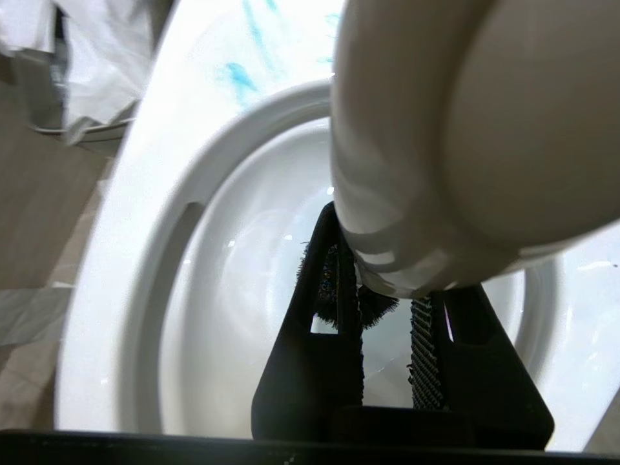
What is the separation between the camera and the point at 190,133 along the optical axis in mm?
300

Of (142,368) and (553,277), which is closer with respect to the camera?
(553,277)

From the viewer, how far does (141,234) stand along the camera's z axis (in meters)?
0.301

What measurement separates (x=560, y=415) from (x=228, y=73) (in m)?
0.322

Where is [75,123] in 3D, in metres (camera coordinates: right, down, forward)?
(-0.232, -0.109, 0.429)

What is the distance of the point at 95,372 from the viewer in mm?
298

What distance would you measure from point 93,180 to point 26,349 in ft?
1.080

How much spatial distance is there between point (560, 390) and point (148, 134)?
330 millimetres

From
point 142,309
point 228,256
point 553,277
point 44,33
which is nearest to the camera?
point 553,277

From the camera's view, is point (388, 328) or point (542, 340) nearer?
point (542, 340)

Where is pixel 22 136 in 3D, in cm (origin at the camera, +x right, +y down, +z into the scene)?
(-39.3, -13.1, 59.5)

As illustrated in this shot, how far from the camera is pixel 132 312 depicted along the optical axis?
12.04 inches

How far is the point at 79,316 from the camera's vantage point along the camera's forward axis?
0.994 ft

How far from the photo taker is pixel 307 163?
387 millimetres

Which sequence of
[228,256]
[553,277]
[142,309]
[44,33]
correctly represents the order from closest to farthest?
[553,277]
[142,309]
[228,256]
[44,33]

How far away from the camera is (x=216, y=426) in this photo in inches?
15.02

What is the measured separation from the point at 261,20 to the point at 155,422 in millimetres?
316

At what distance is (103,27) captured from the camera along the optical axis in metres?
0.443

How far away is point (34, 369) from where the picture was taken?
0.771 meters

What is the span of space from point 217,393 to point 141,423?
0.082 meters

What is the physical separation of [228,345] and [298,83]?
0.253m

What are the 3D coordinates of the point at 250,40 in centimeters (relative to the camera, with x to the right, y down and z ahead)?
(-4.1, -13.5, 29.6)

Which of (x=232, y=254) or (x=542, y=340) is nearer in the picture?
(x=542, y=340)
